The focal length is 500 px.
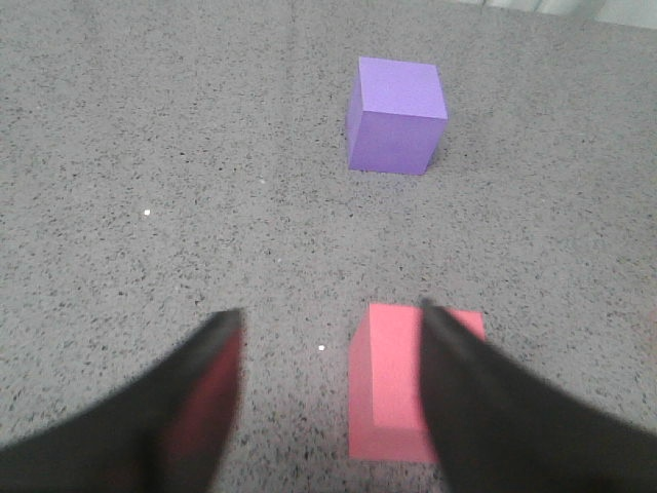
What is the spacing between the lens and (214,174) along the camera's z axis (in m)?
0.372

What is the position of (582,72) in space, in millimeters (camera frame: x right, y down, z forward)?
(260, -155, 521)

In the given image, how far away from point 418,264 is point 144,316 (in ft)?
0.590

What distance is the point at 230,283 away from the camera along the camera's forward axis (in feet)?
1.049

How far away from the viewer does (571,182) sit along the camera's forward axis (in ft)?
1.378

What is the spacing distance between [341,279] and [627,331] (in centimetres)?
19.5

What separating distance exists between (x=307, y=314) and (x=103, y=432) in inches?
9.75

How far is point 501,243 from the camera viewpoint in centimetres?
37.0

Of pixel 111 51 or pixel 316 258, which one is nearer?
pixel 316 258

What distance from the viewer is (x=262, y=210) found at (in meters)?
0.358

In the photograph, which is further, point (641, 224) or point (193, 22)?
point (193, 22)

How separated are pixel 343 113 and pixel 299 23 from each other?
13.6 cm

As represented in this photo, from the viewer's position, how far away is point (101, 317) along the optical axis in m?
0.295

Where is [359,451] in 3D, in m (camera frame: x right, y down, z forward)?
(0.016, 0.117, 0.261)

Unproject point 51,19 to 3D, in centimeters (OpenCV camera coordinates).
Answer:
(-24.9, -18.3, 45.5)

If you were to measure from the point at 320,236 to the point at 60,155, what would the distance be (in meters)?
0.195

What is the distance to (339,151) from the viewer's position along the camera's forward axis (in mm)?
404

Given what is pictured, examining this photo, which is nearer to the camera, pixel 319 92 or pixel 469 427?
pixel 469 427

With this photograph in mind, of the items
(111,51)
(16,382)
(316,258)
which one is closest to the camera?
(16,382)

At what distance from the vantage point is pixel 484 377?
0.286 ft

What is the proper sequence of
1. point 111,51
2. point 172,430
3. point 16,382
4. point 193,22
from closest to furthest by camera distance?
1. point 172,430
2. point 16,382
3. point 111,51
4. point 193,22

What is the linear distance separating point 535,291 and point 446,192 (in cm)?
9.8

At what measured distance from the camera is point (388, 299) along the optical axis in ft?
1.079
